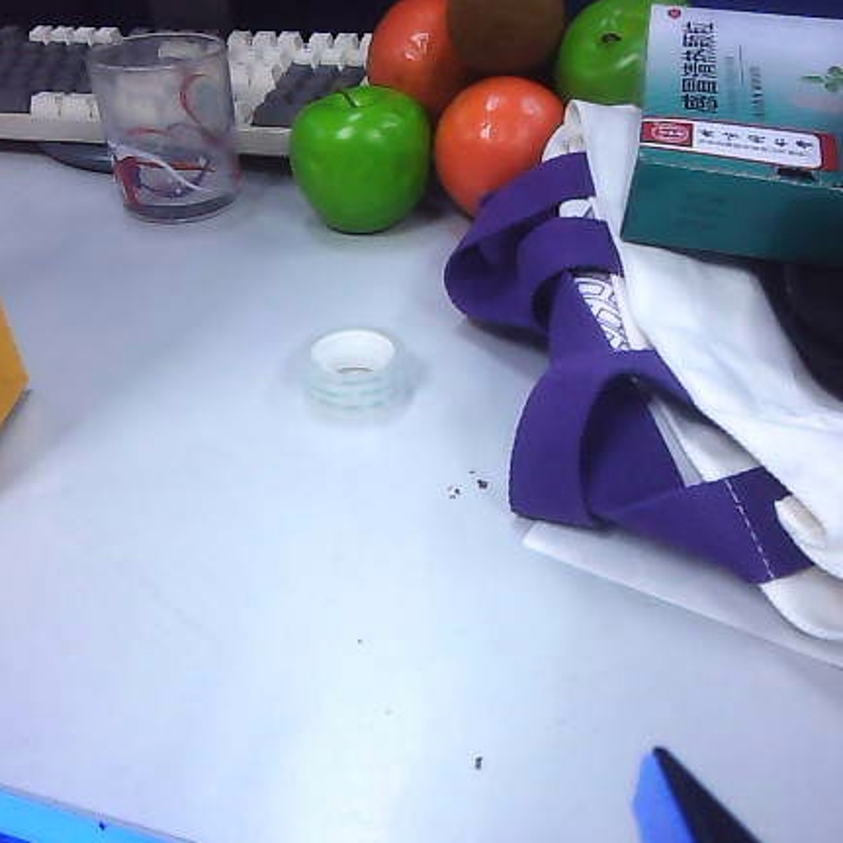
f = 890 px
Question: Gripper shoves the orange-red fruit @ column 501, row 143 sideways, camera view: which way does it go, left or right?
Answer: right

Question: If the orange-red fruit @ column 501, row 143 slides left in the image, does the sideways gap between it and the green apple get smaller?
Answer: yes

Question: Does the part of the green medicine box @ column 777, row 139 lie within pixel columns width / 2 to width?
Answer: yes

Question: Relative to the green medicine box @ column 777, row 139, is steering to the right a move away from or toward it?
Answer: toward

